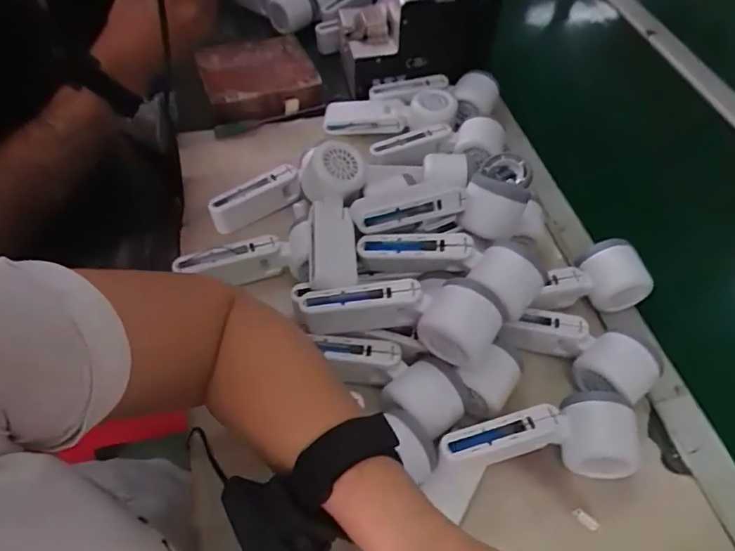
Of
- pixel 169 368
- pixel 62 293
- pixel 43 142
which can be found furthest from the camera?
pixel 43 142

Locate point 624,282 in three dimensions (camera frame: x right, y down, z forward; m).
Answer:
(0.236, 0.006, 0.488)

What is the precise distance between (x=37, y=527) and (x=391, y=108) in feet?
1.76

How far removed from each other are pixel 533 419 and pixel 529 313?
102 millimetres

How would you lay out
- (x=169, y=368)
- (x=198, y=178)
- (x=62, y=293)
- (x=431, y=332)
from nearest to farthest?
(x=62, y=293) → (x=169, y=368) → (x=431, y=332) → (x=198, y=178)

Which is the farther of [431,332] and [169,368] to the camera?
[431,332]

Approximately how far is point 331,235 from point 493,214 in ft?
0.50

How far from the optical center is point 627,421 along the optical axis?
16.58 inches

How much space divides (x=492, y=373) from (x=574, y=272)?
0.461 ft

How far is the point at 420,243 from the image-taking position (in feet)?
1.54

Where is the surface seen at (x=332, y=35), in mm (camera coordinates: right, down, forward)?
(-44, -298, 658)

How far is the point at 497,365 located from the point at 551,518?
0.404 feet

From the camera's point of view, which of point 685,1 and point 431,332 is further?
point 685,1

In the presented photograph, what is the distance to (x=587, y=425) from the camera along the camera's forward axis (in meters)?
0.43

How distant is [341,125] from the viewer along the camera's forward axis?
64.7 centimetres

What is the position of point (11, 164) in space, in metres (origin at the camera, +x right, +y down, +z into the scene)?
(-0.306, -0.096, 0.456)

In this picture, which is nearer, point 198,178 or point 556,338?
point 556,338

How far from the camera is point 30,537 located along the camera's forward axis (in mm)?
215

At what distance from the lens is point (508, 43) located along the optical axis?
2.173ft

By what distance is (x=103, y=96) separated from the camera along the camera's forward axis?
524 millimetres

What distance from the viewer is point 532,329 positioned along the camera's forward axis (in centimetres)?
47.6

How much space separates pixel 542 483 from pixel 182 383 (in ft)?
0.96

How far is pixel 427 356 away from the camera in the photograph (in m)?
0.45
